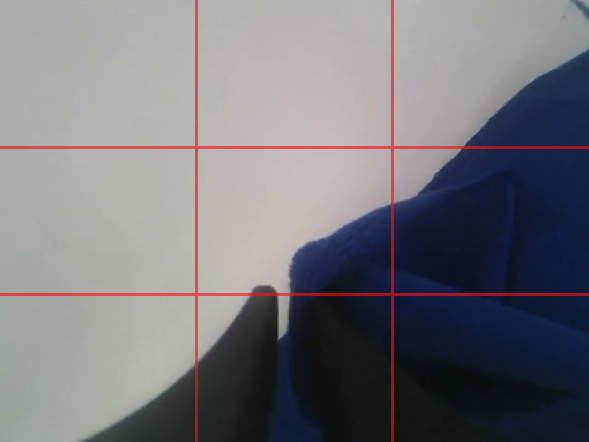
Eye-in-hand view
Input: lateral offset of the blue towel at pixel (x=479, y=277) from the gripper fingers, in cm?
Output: 6.7 centimetres to the right
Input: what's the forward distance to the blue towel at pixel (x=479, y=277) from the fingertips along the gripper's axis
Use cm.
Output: 4.1 centimetres
